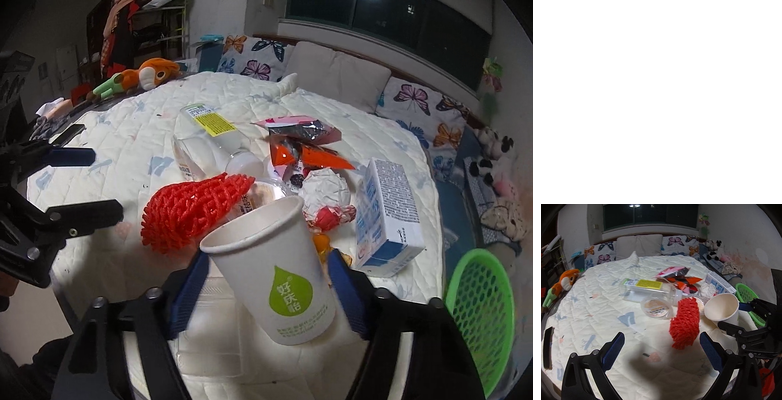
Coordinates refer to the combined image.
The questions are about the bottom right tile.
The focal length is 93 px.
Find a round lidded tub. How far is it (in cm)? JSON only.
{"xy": [657, 308], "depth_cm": 19.4}
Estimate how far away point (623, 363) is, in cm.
14.2
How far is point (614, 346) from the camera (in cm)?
7.9
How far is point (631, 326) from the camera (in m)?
0.201
